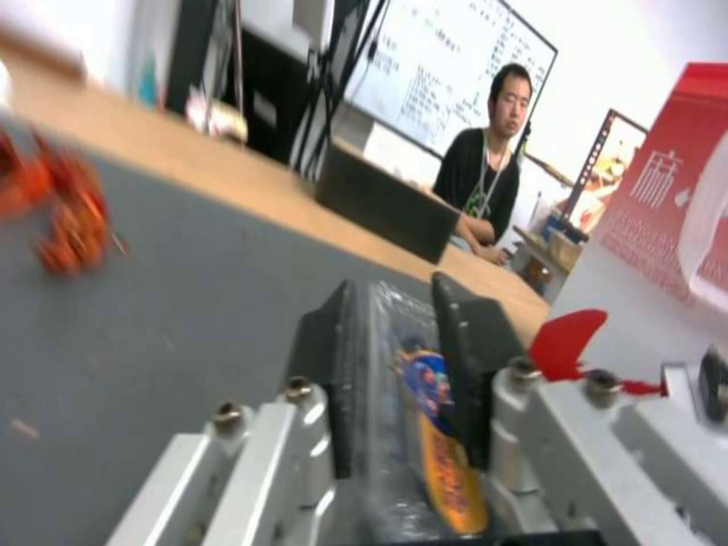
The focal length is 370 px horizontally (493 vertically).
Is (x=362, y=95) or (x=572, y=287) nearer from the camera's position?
(x=572, y=287)

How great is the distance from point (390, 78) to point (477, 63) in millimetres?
635

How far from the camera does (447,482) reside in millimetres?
200

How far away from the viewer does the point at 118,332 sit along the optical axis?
20.8 cm

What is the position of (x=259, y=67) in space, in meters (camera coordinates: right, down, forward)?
(-0.648, -0.976, 2.281)

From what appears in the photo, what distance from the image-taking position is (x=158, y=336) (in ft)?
0.720

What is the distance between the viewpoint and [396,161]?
0.601 metres

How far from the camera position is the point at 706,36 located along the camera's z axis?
275.5cm

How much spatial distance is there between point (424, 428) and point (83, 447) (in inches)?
6.82

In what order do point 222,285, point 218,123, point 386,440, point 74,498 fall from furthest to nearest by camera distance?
1. point 218,123
2. point 222,285
3. point 386,440
4. point 74,498

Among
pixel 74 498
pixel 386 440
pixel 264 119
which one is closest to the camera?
pixel 74 498

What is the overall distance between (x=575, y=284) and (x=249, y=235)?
1.157 feet

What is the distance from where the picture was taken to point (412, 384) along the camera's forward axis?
25.8cm

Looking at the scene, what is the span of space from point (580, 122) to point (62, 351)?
11.007 ft

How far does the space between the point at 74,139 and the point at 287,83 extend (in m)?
2.106

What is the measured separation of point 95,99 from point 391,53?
2179 millimetres

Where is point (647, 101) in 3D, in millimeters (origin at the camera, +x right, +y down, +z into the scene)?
(2221, -1026, 2846)

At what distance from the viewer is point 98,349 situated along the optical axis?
0.633 feet

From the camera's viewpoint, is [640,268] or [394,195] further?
[394,195]

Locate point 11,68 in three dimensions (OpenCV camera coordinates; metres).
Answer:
(-0.397, -0.175, 0.410)

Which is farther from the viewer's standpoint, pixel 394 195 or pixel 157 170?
pixel 394 195

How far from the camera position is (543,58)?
264.5 centimetres

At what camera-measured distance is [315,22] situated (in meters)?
1.111
